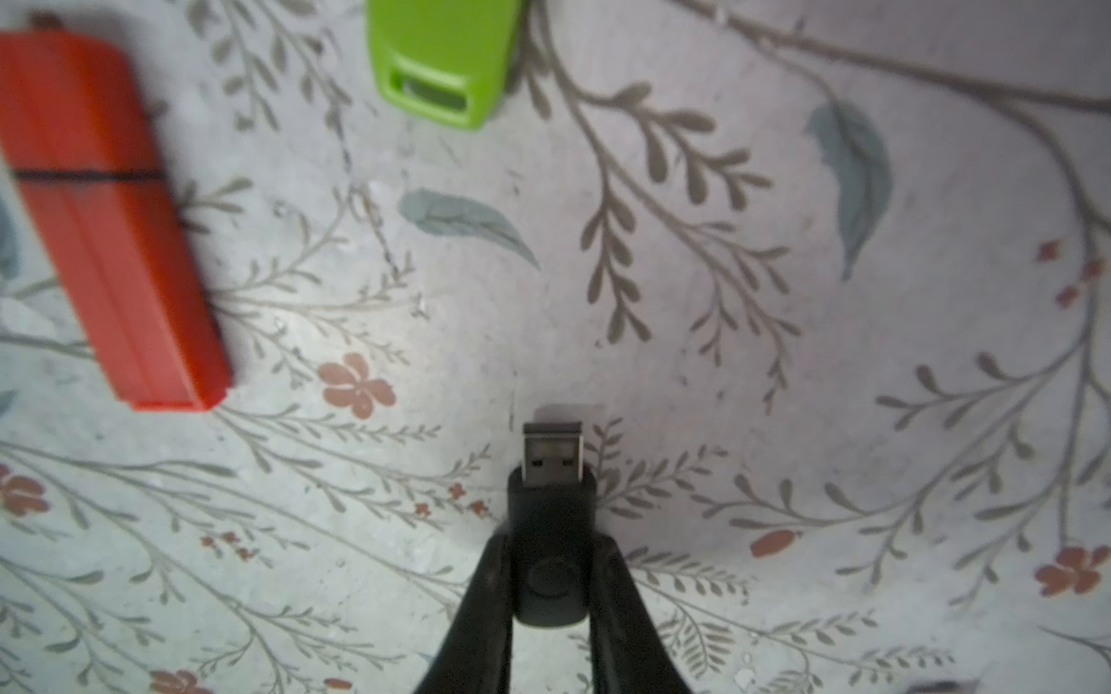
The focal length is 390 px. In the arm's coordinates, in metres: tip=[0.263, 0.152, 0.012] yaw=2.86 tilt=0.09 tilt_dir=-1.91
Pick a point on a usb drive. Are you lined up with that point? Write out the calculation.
Usb drive: pixel (551, 510)
Going straight down, the gripper lands at: (553, 561)
Gap right in the image: about -0.001 m
Gap up in the image: about 0.018 m
Image right, in the arm's axes = (cos(yaw), sin(yaw)) = (cos(2.86), sin(2.86)) = (-0.961, 0.278)
Image up, in the arm's axes = (-sin(yaw), cos(yaw)) = (-0.278, -0.961)
Move = gap right * image right + gap up * image up = -0.001 * (-0.961, 0.278) + 0.018 * (-0.278, -0.961) = (-0.004, -0.018) m
Goal = tip + move = (0.263, 0.152) + (-0.004, -0.018) = (0.259, 0.134) m
Distance to move = sqrt((-0.004)^2 + (-0.018)^2) = 0.018 m
Lined up (within 0.02 m)? 0.018 < 0.02, so yes
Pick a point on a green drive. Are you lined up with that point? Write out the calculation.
Green drive: pixel (444, 59)
Going straight down, the gripper lands at: (553, 561)
Gap right in the image: about -0.015 m
Gap up in the image: about 0.095 m
Image right, in the arm's axes = (cos(yaw), sin(yaw)) = (cos(2.86), sin(2.86)) = (-0.961, 0.278)
Image up, in the arm's axes = (-sin(yaw), cos(yaw)) = (-0.278, -0.961)
Move = gap right * image right + gap up * image up = -0.015 * (-0.961, 0.278) + 0.095 * (-0.278, -0.961) = (-0.012, -0.095) m
Goal = tip + move = (0.263, 0.152) + (-0.012, -0.095) = (0.251, 0.057) m
Distance to move = sqrt((-0.012)^2 + (-0.095)^2) = 0.096 m
Lined up (within 0.02 m)? 0.096 >= 0.02, so no
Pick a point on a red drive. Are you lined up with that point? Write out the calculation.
Red drive: pixel (108, 221)
Going straight down, the gripper lands at: (553, 561)
Gap right in the image: about -0.068 m
Gap up in the image: about 0.076 m
Image right, in the arm's axes = (cos(yaw), sin(yaw)) = (cos(2.86), sin(2.86)) = (-0.961, 0.278)
Image up, in the arm's axes = (-sin(yaw), cos(yaw)) = (-0.278, -0.961)
Move = gap right * image right + gap up * image up = -0.068 * (-0.961, 0.278) + 0.076 * (-0.278, -0.961) = (0.044, -0.092) m
Goal = tip + move = (0.263, 0.152) + (0.044, -0.092) = (0.307, 0.060) m
Distance to move = sqrt(0.044^2 + (-0.092)^2) = 0.102 m
Lined up (within 0.02 m)? 0.102 >= 0.02, so no
